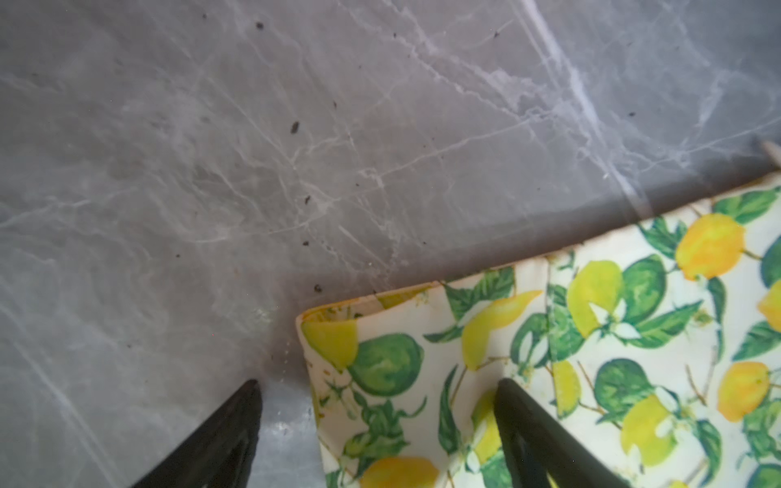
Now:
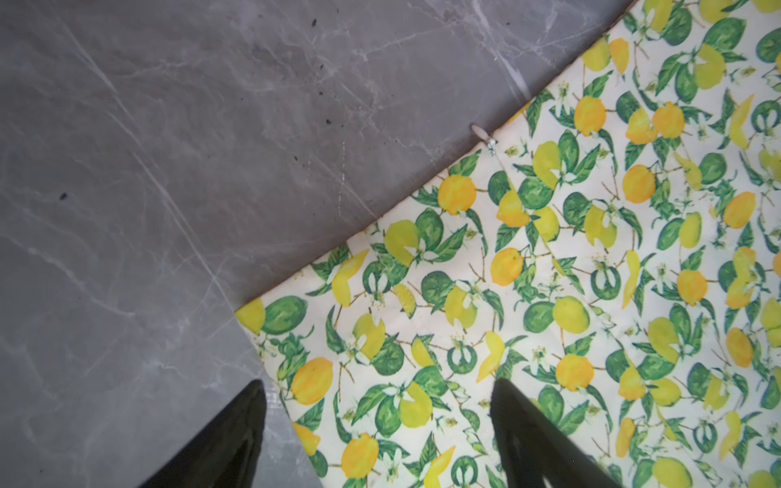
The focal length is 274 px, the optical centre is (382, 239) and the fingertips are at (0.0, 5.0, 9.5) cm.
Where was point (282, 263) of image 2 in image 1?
out of view
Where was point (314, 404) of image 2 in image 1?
out of view
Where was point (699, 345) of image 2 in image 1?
out of view
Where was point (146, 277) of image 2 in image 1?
out of view
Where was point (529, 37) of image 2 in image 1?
[669, 136]
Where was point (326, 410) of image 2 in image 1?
out of view
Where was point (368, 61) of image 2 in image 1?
[385, 187]
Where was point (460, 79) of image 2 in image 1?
[542, 213]
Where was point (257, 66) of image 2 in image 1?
[201, 201]
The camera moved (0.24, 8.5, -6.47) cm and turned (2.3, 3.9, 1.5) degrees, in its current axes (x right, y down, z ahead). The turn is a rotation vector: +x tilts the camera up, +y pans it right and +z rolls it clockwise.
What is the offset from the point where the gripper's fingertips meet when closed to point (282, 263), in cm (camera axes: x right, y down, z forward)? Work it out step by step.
Match in image 1: out of view, so can't triangulate
Depth by eye ≈ 16.0 cm
Right of the camera = (x - centre x) × depth / focal length = (282 - 382) × 16.0 / 274 = -5.8 cm
Down from the camera = (y - centre y) × depth / focal length = (263 - 239) × 16.0 / 274 = 1.4 cm
Offset = (right, down, depth) - fingertips = (-5.8, 1.4, 16.0) - (0.0, 5.0, 9.5) = (-5.8, -3.6, 6.5) cm
If I closed now, would that point be between the fingertips? no
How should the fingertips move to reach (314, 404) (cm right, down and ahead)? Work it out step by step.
Match in image 1: out of view, so can't triangulate
Depth by eye ≈ 16.3 cm
Right of the camera ≈ -4.1 cm
Down from the camera ≈ 9.2 cm
Offset = (right, down, depth) - fingertips = (-4.1, 9.2, 16.3) - (0.0, 5.0, 9.5) = (-4.1, 4.2, 6.8) cm
If I closed now, would that point be between the fingertips? no
